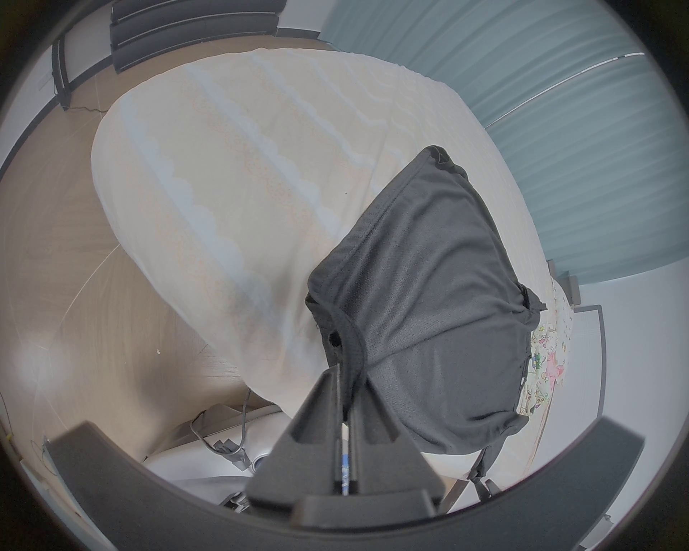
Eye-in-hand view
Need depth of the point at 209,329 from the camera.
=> 10.6 cm
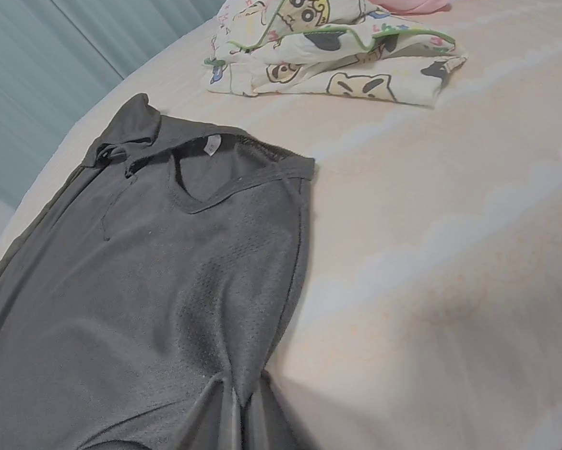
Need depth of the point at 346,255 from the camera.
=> 9.9 cm
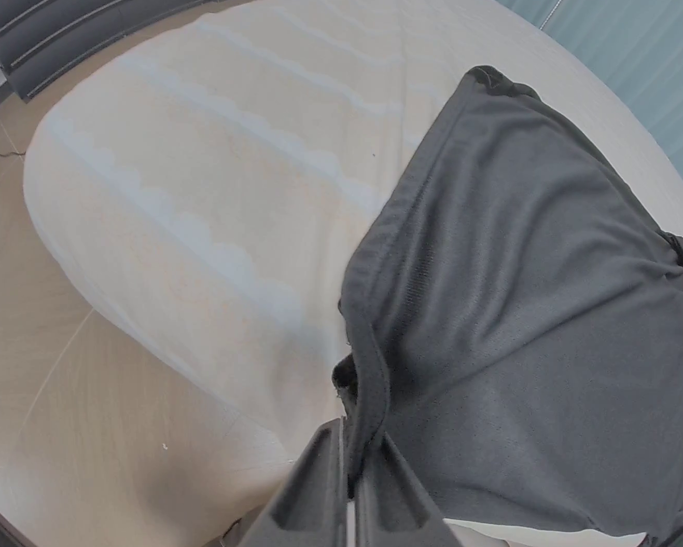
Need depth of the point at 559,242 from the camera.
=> 16.6 cm
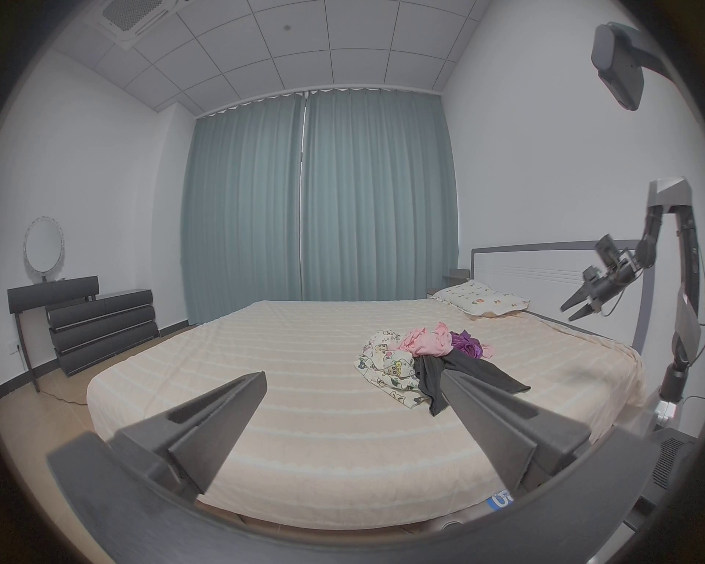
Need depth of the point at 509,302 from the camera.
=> 99.0 cm
